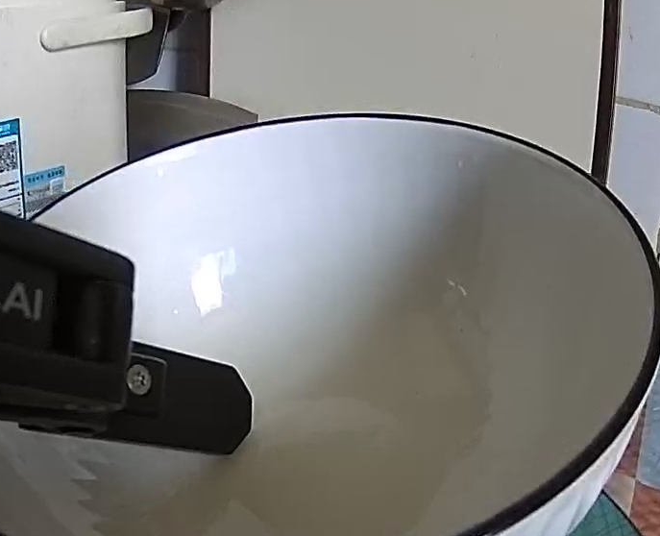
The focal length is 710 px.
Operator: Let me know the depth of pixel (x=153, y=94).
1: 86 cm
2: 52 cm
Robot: 2: 52 cm
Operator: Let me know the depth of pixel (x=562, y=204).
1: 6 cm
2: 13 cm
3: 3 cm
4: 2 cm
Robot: 2: 13 cm
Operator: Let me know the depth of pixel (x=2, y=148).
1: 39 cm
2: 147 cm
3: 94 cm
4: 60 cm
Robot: 1: 39 cm
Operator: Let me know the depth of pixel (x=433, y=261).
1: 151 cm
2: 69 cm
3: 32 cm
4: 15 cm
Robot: 4: 15 cm
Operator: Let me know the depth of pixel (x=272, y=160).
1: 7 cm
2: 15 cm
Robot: 2: 15 cm
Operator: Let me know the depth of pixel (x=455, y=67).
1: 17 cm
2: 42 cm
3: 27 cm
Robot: 2: 42 cm
